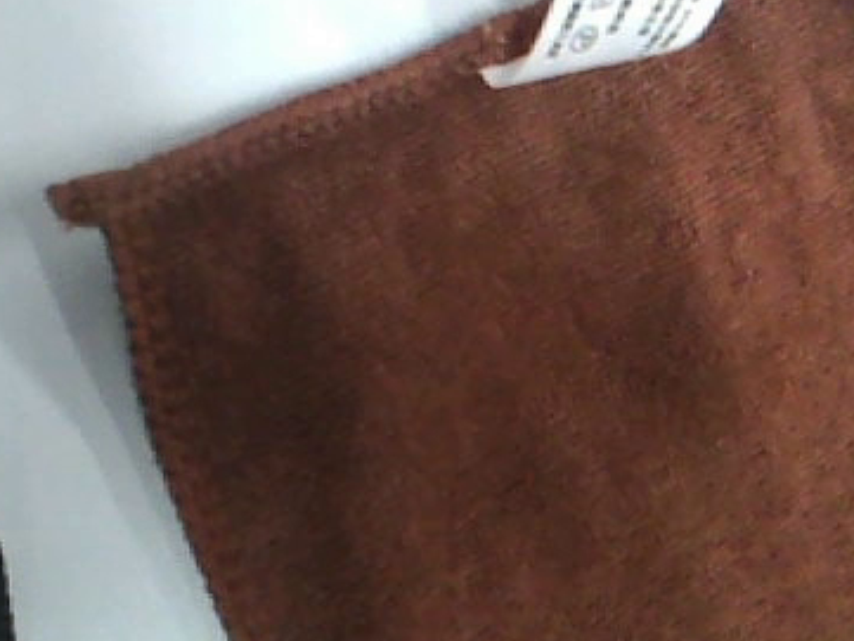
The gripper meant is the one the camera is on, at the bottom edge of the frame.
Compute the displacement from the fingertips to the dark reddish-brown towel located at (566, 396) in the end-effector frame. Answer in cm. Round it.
Right: 2 cm; up: 1 cm; forward: 4 cm.

